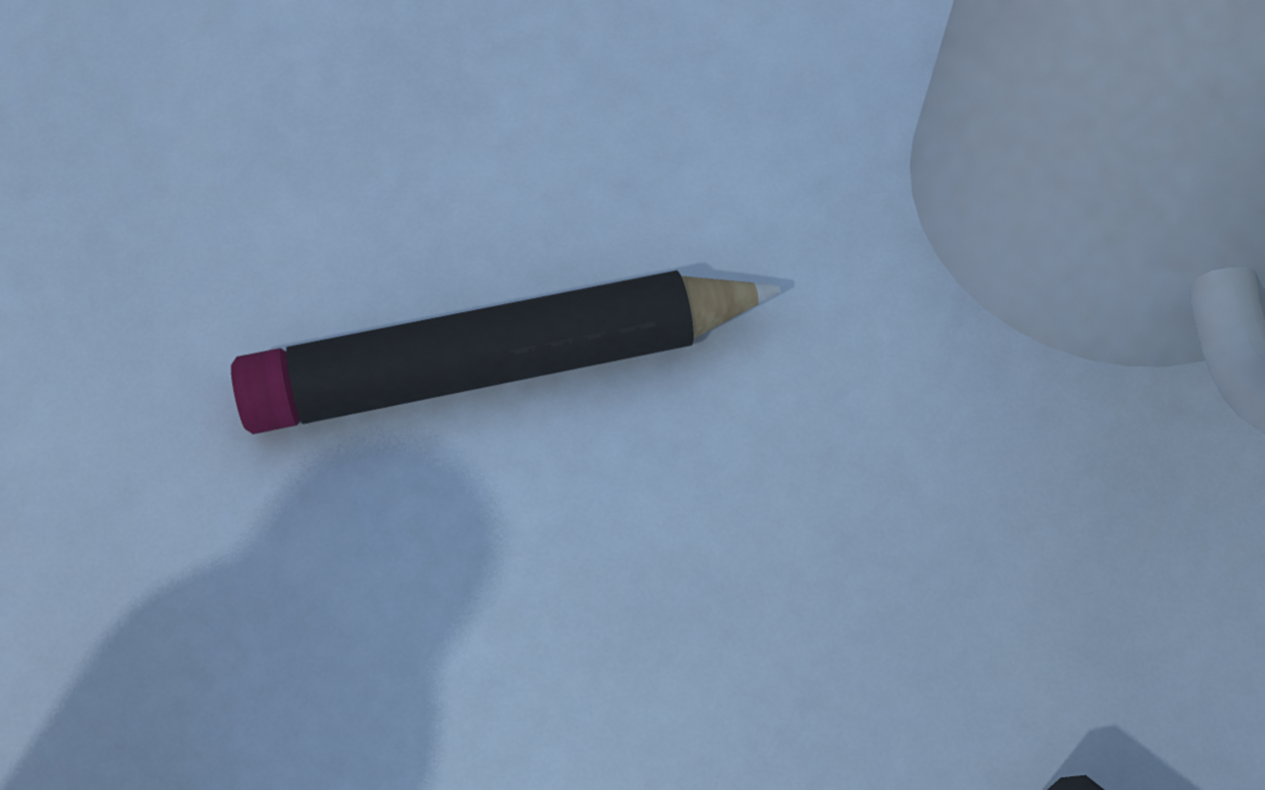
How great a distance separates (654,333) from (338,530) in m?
0.060

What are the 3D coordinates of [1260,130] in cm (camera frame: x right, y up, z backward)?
(8.3, 3.5, -20.7)

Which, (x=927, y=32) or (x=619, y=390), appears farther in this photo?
(x=927, y=32)

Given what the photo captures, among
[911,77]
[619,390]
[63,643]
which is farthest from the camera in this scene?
[911,77]

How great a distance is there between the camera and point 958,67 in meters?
0.246

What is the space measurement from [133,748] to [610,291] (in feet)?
0.335

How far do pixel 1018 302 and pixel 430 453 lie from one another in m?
0.101

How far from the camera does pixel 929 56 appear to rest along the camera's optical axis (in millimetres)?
295

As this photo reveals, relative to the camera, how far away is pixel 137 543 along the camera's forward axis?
0.249 metres

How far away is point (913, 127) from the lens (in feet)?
0.944

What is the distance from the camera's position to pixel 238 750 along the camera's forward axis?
234mm

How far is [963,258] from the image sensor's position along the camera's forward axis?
10.51 inches

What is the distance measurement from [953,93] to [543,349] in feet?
0.254

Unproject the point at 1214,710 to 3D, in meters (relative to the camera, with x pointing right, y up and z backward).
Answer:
(0.089, -0.048, -0.239)

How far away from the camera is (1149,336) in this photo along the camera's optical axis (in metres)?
0.257

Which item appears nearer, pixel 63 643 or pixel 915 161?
pixel 63 643

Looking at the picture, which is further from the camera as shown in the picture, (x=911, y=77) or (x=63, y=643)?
(x=911, y=77)

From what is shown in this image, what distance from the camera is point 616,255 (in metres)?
0.274

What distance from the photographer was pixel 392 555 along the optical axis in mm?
248

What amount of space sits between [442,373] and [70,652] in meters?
0.071

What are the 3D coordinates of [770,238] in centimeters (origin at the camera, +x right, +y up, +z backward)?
(2.4, 2.8, -27.6)

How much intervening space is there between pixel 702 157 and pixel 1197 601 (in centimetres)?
11.4

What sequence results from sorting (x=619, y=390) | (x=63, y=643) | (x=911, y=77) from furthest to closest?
(x=911, y=77) → (x=619, y=390) → (x=63, y=643)
